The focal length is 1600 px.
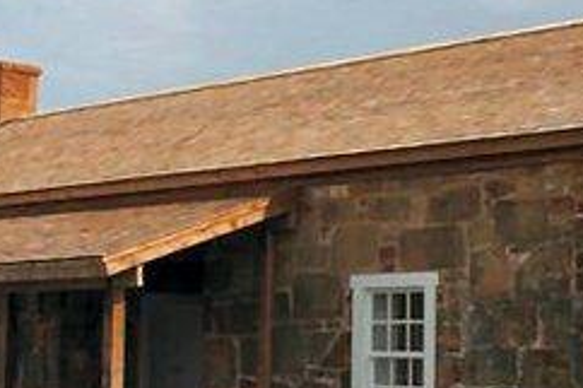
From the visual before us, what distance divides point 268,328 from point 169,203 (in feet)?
6.88

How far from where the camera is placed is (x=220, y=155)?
17.8 m

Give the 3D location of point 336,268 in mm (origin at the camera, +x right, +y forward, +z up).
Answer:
(445, 15994, -745)

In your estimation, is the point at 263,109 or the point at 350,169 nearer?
the point at 350,169

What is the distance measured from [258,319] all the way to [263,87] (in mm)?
5333

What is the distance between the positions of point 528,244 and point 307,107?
518 centimetres

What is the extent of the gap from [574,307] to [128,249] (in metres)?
4.29

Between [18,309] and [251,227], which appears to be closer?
[251,227]

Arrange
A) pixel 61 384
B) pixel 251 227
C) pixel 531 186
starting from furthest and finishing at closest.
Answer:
1. pixel 61 384
2. pixel 251 227
3. pixel 531 186

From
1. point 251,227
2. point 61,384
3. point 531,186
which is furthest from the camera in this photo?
point 61,384

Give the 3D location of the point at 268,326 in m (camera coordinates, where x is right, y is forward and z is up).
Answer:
(-0.23, 16.56, -1.37)

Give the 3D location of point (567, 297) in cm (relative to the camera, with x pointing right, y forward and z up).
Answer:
(241, 1391, -91)

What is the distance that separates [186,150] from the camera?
61.8 feet

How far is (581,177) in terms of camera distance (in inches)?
546

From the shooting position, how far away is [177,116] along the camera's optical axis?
21.6 meters

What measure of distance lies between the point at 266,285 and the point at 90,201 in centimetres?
348

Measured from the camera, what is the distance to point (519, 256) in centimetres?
1431

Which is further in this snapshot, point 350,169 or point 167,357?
point 167,357

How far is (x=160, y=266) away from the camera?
18574 mm

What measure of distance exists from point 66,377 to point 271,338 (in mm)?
4347

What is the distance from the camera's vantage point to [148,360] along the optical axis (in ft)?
63.9

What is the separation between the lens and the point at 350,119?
17.2m

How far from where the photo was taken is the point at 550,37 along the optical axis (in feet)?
58.7
